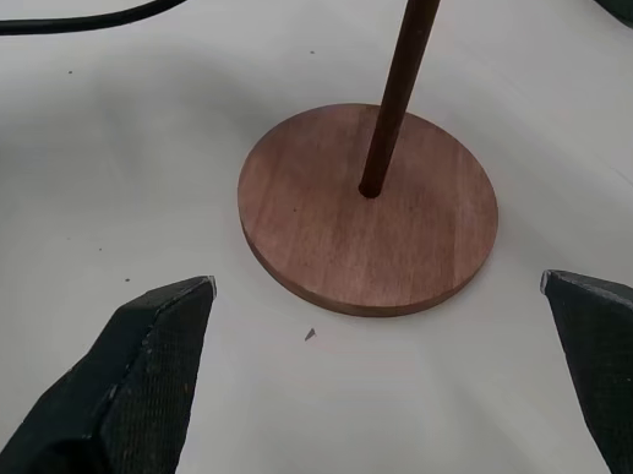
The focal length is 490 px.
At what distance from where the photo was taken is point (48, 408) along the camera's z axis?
6.0 cm

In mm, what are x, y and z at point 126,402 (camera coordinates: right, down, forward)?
(-25, 22, 63)

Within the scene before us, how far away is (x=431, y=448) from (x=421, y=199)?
5.02 inches

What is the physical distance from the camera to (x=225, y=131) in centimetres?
29.1

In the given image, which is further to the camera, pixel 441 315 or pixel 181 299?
pixel 441 315

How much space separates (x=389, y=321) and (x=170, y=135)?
0.166 m

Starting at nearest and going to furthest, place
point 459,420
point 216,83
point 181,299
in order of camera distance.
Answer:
1. point 181,299
2. point 459,420
3. point 216,83

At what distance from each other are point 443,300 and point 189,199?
143mm

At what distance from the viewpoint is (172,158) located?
27.6cm

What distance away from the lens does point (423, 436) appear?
19.5 cm

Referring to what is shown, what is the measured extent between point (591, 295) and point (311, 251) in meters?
0.163

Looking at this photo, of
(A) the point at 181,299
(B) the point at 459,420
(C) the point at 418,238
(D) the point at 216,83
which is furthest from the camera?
(D) the point at 216,83

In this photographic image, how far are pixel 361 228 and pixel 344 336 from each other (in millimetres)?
57

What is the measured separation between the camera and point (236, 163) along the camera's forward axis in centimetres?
27.9

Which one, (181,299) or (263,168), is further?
(263,168)

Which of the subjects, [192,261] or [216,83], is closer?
[192,261]

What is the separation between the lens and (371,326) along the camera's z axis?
228 millimetres

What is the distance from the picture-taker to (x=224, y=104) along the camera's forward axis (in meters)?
0.304

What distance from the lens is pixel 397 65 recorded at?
7.67 inches

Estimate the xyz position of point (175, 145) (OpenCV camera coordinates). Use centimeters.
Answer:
(-8.1, -5.3, 28.2)

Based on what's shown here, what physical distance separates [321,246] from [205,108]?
12.5 centimetres

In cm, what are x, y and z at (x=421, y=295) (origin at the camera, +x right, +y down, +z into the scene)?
(5.0, 2.8, 22.8)

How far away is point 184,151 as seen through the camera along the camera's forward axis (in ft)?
0.919
